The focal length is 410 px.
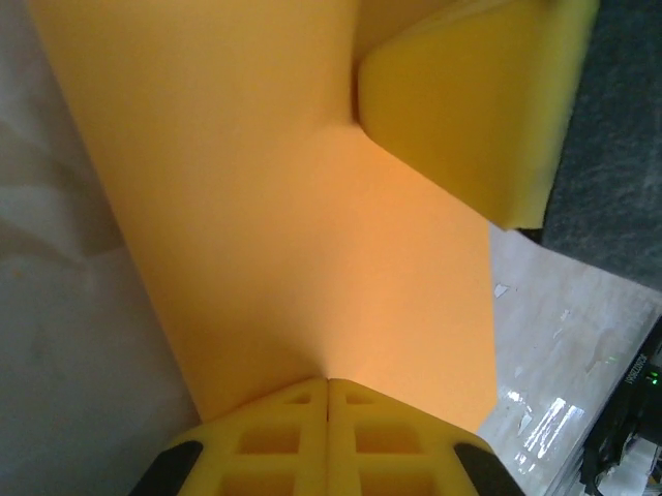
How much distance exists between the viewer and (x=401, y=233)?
3.96 inches

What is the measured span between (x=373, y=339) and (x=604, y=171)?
0.213ft

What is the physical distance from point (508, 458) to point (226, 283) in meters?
0.190

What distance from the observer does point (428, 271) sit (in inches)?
4.42

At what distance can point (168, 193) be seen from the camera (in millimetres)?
61

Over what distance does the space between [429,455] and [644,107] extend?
5.4 cm

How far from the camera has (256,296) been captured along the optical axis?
0.250 feet

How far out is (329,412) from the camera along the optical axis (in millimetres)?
75

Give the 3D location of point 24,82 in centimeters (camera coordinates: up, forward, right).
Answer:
(2.0, 4.7, -3.5)

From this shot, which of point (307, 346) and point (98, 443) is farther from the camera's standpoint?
point (307, 346)

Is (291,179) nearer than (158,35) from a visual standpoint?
No

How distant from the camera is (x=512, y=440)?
0.195 m

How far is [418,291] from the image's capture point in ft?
0.366

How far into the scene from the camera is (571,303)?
0.202 m

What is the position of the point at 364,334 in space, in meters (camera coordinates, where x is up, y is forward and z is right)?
(-0.020, 0.100, 0.010)

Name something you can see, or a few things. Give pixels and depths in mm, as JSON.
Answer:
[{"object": "paper", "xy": [279, 207], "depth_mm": 75}]

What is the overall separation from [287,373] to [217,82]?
58mm
